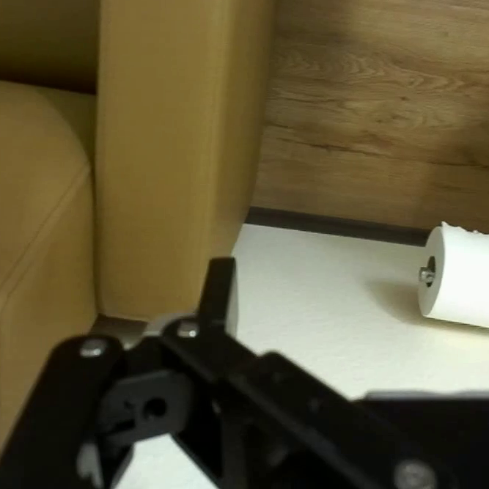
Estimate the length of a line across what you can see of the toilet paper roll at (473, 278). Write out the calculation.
Physical span ≈ 11.5 cm
Endpoints: (465, 324), (482, 233)
Span in pixels = √((482 - 465)² + (324 - 233)²) = 93 px
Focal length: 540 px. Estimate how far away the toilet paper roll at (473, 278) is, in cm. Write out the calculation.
Distance = focal length × physical span / span in pixels = 540 × 11.5 / 93 = 66.8 cm
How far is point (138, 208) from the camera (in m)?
0.47
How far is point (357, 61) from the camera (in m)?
1.08
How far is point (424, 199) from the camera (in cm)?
115.1
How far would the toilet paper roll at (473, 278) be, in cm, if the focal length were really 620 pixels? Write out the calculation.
Distance = focal length × physical span / span in pixels = 620 × 11.5 / 93 = 76.7 cm
